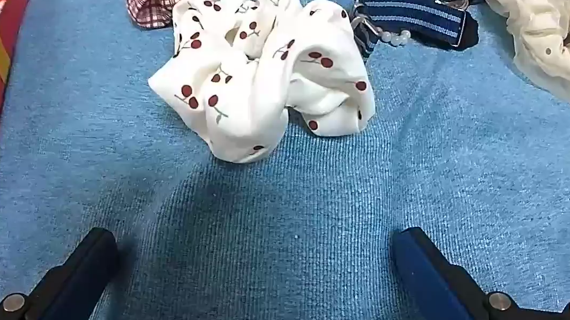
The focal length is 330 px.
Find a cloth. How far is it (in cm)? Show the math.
Position in the image: (246, 61)
Edge pixels: (159, 95), (355, 42)
Apparent size = sqrt((355 - 159)**2 + (95 - 42)**2) = 203 px
Physical size ~ 7.6 cm
Depth = focal length * physical size / apparent size = 330 * 7.6 / 203 = 12.4 cm
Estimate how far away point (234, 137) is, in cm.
11.3
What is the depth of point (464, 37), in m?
0.164
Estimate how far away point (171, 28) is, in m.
0.185
